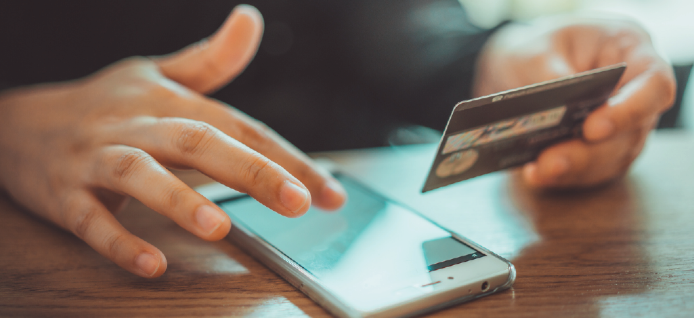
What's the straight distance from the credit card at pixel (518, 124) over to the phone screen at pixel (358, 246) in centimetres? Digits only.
7.6
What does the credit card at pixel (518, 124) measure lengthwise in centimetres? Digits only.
8.8
